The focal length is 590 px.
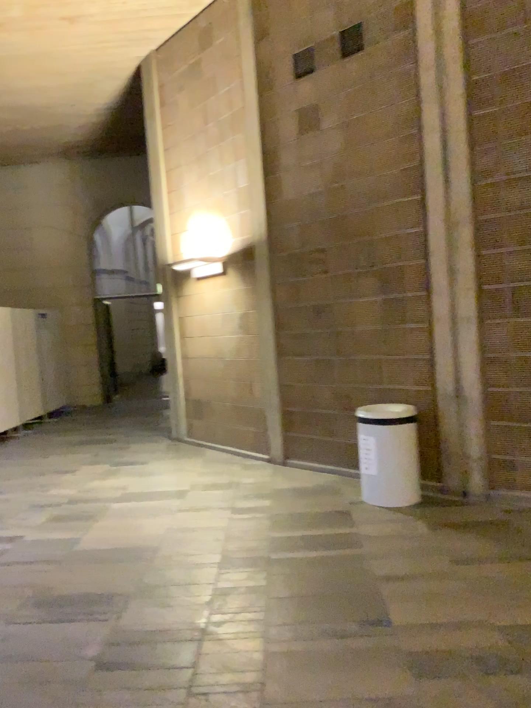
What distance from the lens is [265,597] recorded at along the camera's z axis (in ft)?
10.2

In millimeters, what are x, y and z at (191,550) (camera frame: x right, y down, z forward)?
(-475, 1319, 3814)

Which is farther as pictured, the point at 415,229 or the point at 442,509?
the point at 415,229

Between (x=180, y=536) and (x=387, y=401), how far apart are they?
6.62ft

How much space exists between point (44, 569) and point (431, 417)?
9.90ft

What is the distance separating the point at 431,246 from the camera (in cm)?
457

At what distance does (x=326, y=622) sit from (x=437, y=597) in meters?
0.60

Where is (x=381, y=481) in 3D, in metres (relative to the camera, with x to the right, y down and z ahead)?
(0.89, 1.03, 4.48)

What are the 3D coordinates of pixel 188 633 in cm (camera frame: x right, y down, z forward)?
(-36, 136, 280)

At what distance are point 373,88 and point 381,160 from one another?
2.00 ft

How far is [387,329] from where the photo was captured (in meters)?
4.91

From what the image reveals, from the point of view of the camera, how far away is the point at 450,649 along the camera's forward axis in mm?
2518

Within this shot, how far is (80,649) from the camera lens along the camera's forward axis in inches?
107

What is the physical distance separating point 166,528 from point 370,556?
4.95 feet

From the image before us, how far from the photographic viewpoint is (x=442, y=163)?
14.6 ft

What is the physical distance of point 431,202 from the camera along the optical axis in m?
4.54

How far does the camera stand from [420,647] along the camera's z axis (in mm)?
2551

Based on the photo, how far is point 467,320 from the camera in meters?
4.41

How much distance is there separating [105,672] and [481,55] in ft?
14.7
